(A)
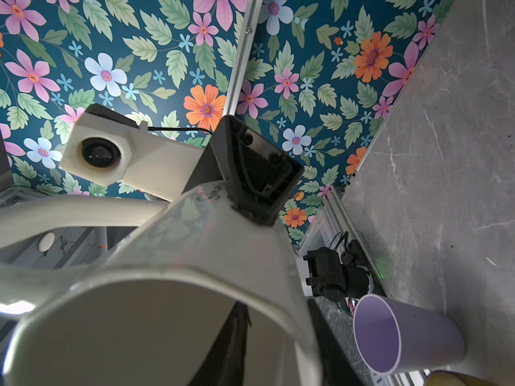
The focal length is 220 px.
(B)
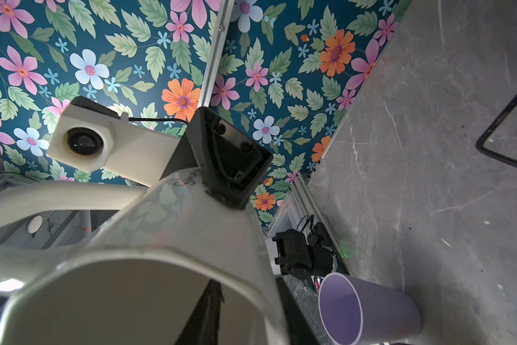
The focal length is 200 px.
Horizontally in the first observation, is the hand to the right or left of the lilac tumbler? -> Left
